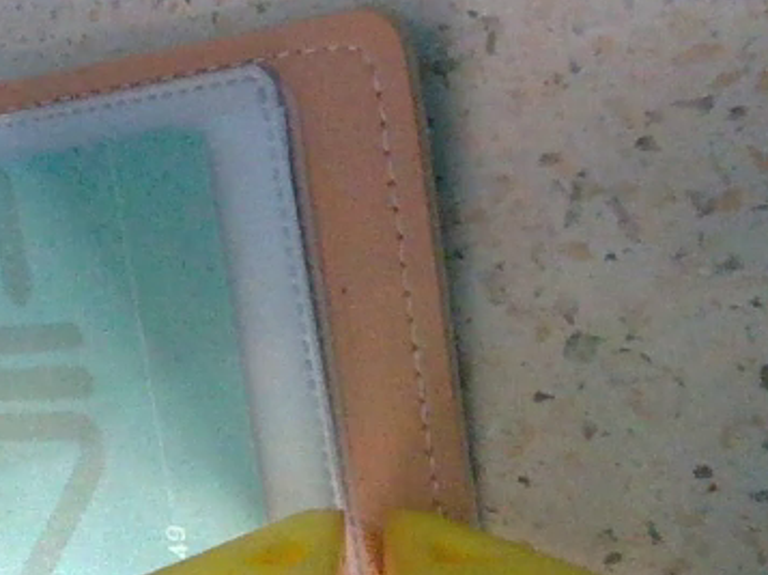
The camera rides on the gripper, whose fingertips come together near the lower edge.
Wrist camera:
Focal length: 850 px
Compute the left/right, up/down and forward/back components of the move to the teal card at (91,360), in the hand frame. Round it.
Left: 0.03 m, up: 0.01 m, forward: 0.02 m
